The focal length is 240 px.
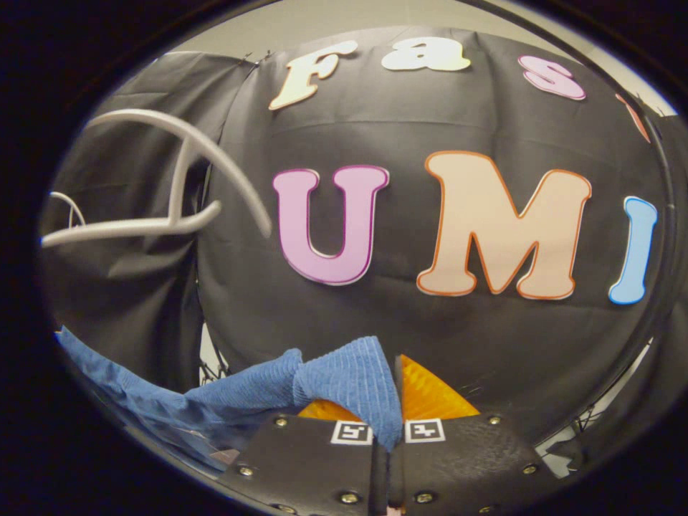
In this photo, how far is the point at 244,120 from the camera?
608mm

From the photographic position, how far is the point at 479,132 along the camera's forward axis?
0.33 metres

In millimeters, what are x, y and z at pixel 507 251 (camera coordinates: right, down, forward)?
(298, -16, 343)

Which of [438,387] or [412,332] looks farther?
[412,332]

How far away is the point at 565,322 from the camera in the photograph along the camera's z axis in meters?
0.30

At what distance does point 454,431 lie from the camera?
0.164ft

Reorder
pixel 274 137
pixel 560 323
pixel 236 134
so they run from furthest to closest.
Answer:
pixel 236 134 > pixel 274 137 > pixel 560 323

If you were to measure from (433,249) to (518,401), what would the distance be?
513mm

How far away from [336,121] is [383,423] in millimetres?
597

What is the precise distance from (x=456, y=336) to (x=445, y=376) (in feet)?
0.40

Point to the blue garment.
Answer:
[347,383]

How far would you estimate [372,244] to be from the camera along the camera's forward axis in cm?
45.3

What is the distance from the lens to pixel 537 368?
0.33 meters

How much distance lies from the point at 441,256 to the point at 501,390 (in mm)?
409

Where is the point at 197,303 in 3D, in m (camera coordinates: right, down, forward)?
(-0.540, 0.175, 0.691)

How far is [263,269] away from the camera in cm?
57.9

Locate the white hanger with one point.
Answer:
(179,185)

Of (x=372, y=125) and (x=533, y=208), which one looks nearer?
(x=533, y=208)

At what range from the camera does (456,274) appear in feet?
1.28
